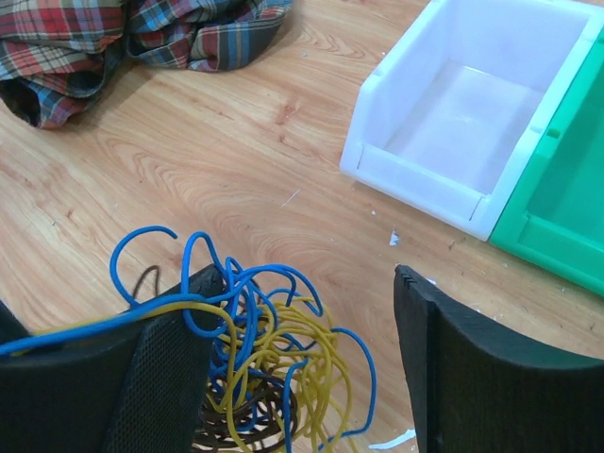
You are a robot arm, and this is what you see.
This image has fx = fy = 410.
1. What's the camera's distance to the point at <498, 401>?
6.0 centimeters.
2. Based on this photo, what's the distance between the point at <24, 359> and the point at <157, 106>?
40.5 centimeters.
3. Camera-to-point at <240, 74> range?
43.0 centimeters.
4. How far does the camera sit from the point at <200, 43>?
42.0 centimeters.
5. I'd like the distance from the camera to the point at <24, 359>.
6.9 centimeters.
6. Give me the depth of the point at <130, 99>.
44.5 centimeters.
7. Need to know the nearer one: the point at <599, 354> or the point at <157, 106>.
The point at <599, 354>.
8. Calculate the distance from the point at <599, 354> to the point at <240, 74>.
39.6 centimeters.
